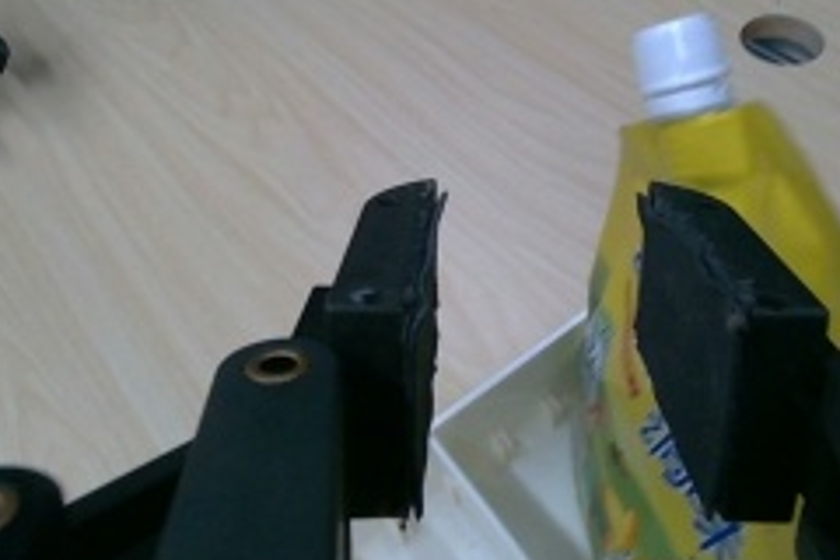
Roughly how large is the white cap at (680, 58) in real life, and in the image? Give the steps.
True span ≈ 2.2 cm
Edge pixels: (672, 19), (693, 114)
Span in pixels = √((693 − 672)² + (114 − 19)²) = 97 px
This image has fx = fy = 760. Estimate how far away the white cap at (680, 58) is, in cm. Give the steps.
Depth = focal length × true span / span in pixels = 760 × 2.2 / 97 = 17.2 cm
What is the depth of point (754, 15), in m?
0.481
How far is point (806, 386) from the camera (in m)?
0.072
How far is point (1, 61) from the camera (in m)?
0.484
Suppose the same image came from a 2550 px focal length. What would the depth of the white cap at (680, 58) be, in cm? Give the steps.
Depth = focal length × true span / span in pixels = 2550 × 2.2 / 97 = 57.8 cm
